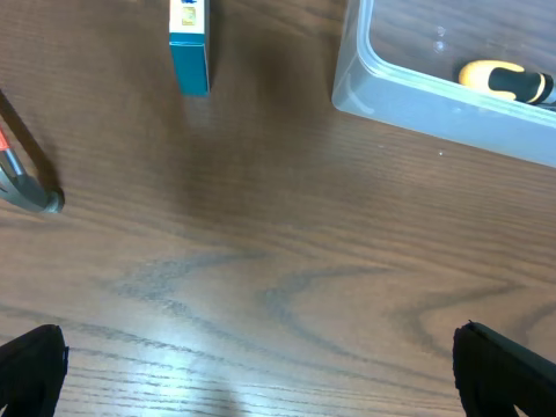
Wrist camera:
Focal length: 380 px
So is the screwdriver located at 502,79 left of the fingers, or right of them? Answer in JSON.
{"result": "right"}
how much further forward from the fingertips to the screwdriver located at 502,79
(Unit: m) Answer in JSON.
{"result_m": 0.236}
